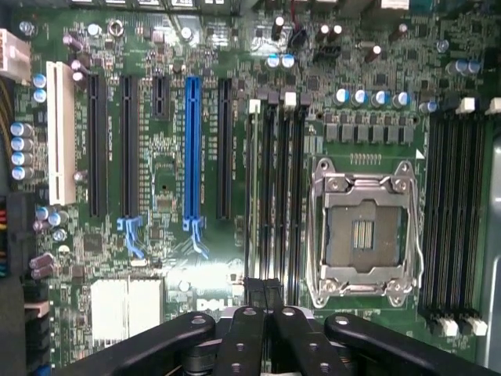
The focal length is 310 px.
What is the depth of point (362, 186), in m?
0.205
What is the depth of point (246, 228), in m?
0.209
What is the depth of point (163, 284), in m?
0.210
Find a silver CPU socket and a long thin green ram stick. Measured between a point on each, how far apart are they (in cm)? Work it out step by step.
Silver CPU socket: pixel (366, 235), depth ≈ 21.2 cm
Long thin green ram stick: pixel (252, 196), depth ≈ 20.8 cm
Difference in the image plane ≈ 8.3 cm
Depth difference = 21.2 - 20.8 = 0.4 cm
Total distance = √(difference in the image plane² + depth difference²) = √(8.3² + 0.4²) = 8.3 cm
